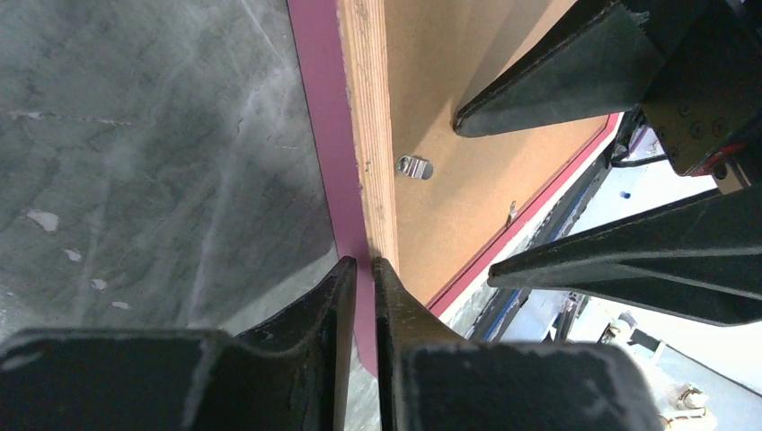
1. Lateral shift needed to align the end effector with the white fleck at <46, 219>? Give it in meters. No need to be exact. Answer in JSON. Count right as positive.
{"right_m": -0.06}
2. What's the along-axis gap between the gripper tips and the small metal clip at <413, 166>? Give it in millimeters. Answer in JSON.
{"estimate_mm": 34}
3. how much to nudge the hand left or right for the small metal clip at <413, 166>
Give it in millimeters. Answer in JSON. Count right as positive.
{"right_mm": 19}
